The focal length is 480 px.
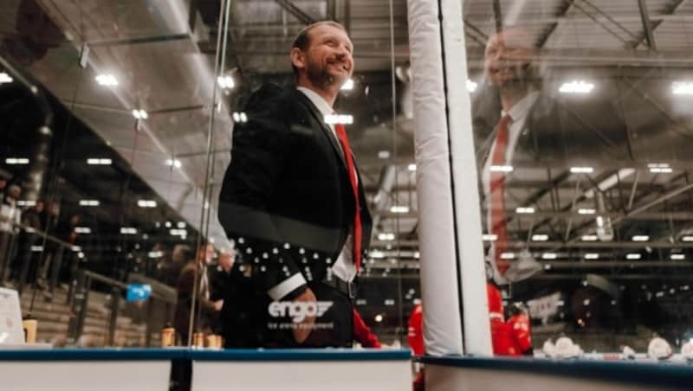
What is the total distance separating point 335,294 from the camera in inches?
64.6

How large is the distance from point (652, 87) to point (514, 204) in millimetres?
2623

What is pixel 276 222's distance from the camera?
169 centimetres

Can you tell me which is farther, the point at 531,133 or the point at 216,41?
the point at 531,133

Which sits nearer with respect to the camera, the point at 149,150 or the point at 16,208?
the point at 149,150

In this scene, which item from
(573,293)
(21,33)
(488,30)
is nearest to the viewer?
(488,30)

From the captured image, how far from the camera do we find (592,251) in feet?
42.2

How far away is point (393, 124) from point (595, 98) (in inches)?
274

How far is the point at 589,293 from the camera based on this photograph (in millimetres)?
11539

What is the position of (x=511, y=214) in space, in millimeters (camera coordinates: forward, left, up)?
(4973, -1711, -193)

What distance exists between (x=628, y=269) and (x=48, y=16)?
13660 mm

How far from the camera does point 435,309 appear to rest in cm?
165

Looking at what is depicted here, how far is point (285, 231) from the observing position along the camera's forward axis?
168 cm

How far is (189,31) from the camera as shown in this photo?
2.68 metres

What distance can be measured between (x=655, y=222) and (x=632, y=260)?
2.04 m

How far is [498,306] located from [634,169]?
7.77m

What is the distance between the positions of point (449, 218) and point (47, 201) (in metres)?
5.78

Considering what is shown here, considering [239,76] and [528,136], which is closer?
[239,76]

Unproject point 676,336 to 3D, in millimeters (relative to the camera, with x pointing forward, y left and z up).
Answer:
(7703, -5308, -2275)

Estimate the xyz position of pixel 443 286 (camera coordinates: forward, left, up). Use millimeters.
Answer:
(1660, -334, -316)

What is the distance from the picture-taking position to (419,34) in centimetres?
195

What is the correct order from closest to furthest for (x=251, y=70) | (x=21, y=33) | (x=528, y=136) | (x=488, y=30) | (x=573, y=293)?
(x=251, y=70) < (x=488, y=30) < (x=21, y=33) < (x=528, y=136) < (x=573, y=293)

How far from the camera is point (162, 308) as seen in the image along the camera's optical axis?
5598mm
